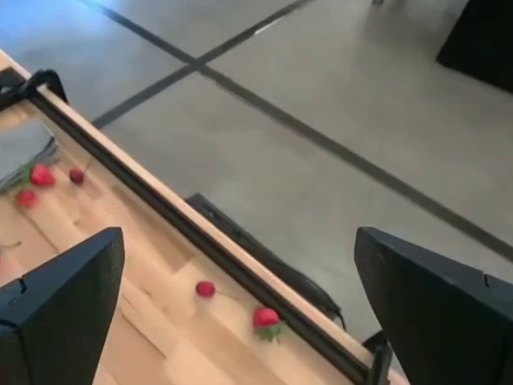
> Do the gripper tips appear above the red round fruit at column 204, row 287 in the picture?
yes
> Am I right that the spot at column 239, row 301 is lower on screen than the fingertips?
yes
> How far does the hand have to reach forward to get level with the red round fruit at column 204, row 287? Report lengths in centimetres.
31.6
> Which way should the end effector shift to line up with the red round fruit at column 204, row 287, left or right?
left
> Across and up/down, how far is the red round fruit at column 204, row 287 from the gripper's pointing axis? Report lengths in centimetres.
2.2 to the left / 24.7 down
